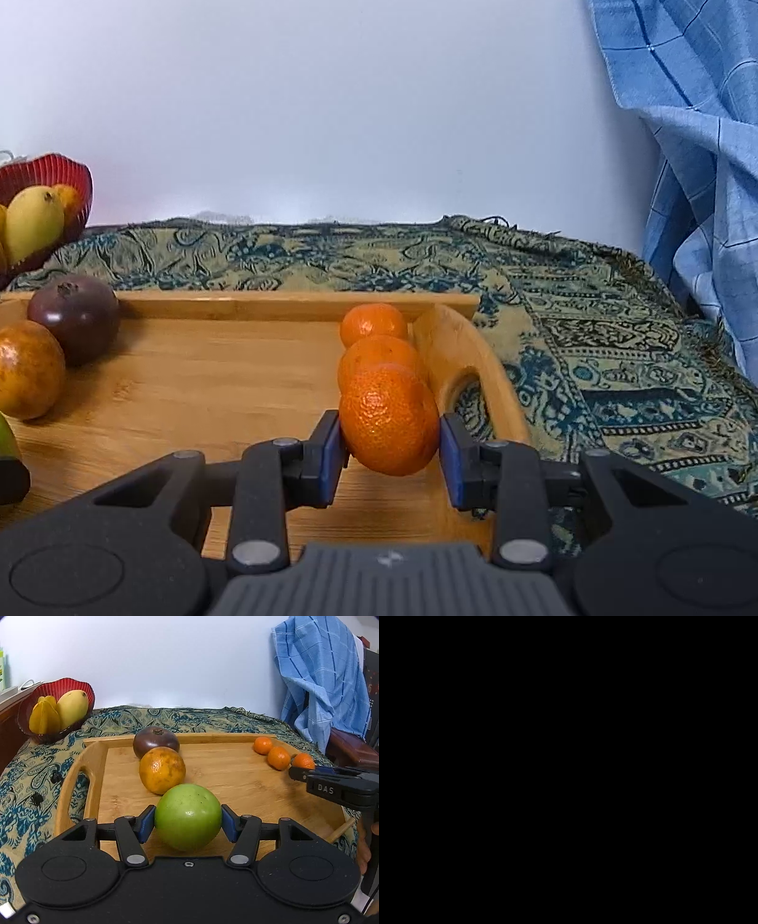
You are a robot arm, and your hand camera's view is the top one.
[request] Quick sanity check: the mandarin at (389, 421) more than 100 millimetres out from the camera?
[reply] Yes
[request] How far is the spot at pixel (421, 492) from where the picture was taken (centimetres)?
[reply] It's about 18.0 centimetres away.
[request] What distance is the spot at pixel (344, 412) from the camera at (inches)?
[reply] 5.5 inches, roughly.
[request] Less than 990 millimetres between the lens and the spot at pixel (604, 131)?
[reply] Yes
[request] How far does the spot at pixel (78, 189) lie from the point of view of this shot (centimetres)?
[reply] I'd estimate 45.9 centimetres.
